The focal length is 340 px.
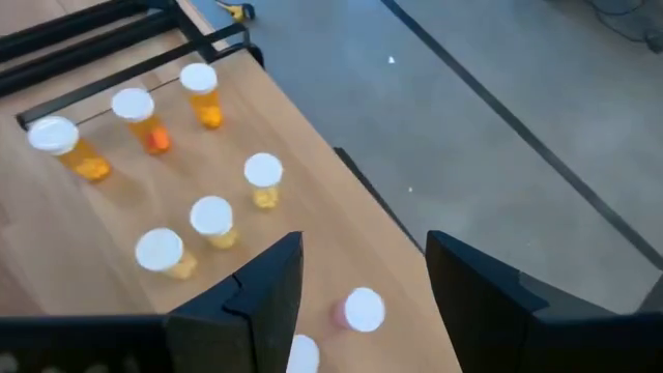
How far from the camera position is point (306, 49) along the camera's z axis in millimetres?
1645

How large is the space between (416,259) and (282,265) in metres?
0.237

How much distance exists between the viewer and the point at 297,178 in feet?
1.003

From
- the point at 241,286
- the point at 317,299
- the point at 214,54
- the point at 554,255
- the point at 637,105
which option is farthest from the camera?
the point at 637,105

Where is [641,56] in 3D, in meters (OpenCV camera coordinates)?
(1.914, -0.822, 2.096)

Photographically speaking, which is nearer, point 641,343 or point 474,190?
point 641,343

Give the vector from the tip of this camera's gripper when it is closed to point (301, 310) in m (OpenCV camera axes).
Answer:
(-0.039, 0.079, 0.155)

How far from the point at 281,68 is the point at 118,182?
55.64 inches

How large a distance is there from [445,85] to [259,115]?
5.196 ft

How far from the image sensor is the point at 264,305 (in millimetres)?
66

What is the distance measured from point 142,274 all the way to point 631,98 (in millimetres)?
2560

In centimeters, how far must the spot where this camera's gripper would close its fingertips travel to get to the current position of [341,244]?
18.3

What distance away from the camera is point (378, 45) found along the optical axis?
173.8 centimetres

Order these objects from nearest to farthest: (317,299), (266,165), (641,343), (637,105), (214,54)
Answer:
(641,343), (266,165), (317,299), (214,54), (637,105)

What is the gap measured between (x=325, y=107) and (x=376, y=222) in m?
1.296

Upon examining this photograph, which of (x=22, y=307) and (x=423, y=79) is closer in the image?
(x=22, y=307)

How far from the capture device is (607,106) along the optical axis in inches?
73.50

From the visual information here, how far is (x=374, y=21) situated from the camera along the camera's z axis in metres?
1.798

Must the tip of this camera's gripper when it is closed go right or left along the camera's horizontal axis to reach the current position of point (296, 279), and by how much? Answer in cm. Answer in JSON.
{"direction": "left", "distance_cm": 2.2}

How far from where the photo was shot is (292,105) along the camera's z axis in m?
0.335

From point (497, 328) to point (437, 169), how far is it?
1.497 m

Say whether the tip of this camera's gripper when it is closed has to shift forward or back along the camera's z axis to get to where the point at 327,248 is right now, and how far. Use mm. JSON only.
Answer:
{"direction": "forward", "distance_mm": 177}

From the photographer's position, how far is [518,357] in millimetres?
62

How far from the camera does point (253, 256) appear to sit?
0.274 m

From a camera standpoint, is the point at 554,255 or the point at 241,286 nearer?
the point at 241,286

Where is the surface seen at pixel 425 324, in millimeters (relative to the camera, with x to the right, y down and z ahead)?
(72, 114, 276)

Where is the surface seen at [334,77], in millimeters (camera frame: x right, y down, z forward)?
(-19, -525, 1607)
